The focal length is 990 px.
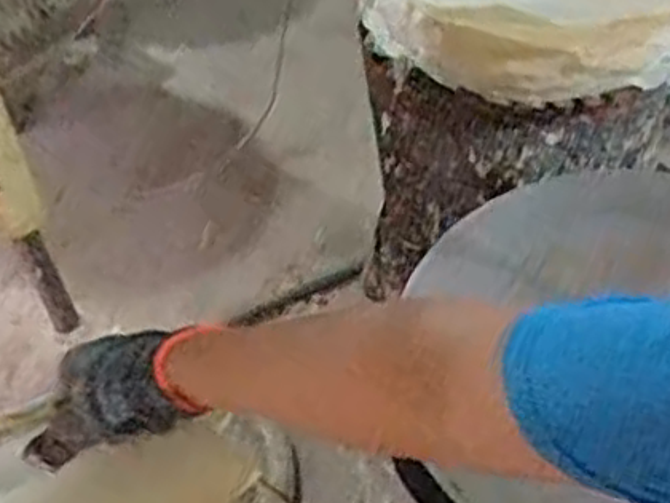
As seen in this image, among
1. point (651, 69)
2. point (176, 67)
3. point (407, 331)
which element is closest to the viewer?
point (407, 331)

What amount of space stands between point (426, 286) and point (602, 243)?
15.4cm

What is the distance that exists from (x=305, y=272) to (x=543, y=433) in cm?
153.5

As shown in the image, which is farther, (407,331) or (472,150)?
(472,150)

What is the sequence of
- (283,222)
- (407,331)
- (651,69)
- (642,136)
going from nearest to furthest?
1. (407,331)
2. (651,69)
3. (642,136)
4. (283,222)

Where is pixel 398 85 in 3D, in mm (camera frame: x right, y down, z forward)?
(70, -181, 1089)

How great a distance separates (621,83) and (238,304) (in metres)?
1.14

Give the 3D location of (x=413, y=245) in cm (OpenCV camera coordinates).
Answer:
(10.1, -0.8, 125.7)

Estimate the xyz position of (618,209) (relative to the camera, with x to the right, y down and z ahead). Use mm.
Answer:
(241, -36, 824)

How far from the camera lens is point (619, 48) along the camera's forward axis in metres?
0.94

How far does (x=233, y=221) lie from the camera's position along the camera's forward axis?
6.129ft

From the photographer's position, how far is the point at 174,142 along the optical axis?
5.973 feet

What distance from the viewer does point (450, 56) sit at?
1.01m

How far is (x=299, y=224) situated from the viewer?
1.89 meters

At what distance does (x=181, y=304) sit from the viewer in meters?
1.94

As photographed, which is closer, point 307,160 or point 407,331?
point 407,331

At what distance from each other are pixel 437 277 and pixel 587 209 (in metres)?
0.14

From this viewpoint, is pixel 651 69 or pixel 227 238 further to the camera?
pixel 227 238

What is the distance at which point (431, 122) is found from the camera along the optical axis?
109.4cm

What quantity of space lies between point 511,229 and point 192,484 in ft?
1.09

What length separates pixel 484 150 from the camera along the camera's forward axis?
107.8 centimetres

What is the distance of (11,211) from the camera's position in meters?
1.13

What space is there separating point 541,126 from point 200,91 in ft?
4.31
